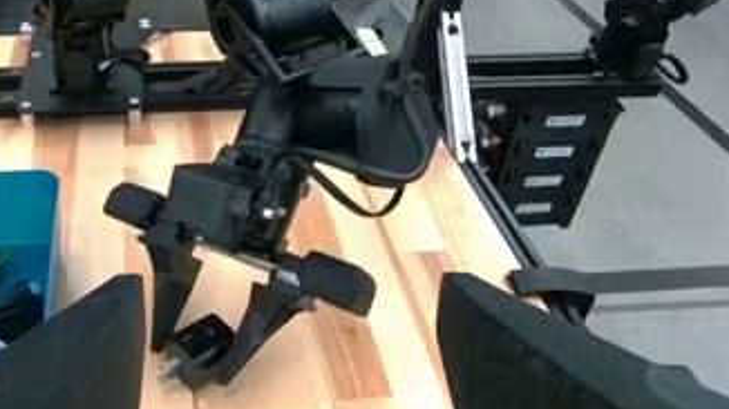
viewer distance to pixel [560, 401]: 8 centimeters
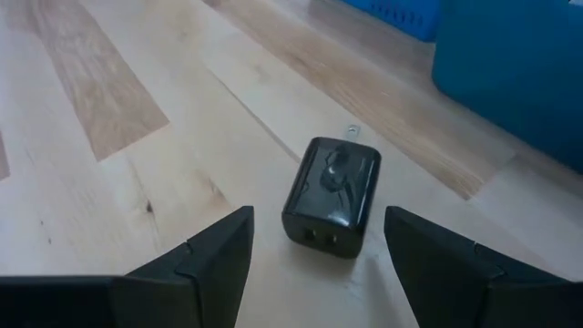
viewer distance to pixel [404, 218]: 9 centimeters
